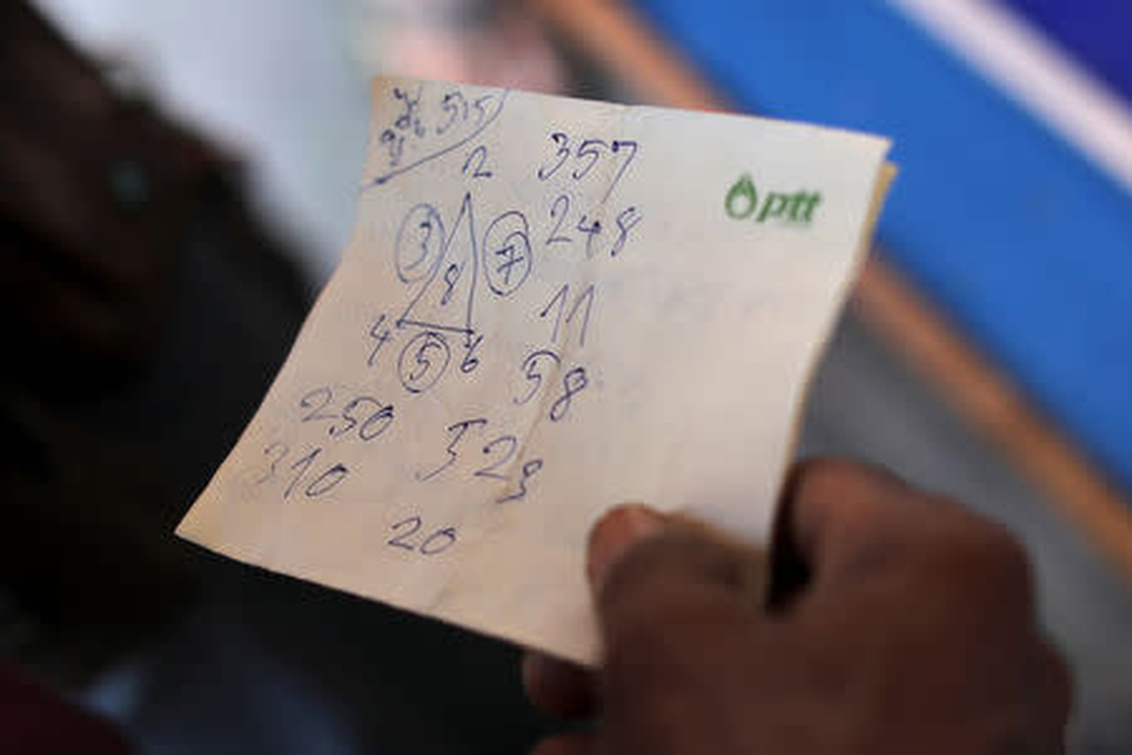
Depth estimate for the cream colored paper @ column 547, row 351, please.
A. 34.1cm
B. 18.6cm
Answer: B
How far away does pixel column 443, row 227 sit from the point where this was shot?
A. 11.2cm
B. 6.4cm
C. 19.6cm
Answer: C
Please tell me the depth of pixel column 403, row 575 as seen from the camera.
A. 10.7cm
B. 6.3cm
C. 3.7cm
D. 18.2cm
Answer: D
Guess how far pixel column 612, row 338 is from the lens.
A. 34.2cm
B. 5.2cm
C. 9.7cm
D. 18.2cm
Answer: D
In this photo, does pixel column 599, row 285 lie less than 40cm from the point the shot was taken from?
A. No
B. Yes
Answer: B
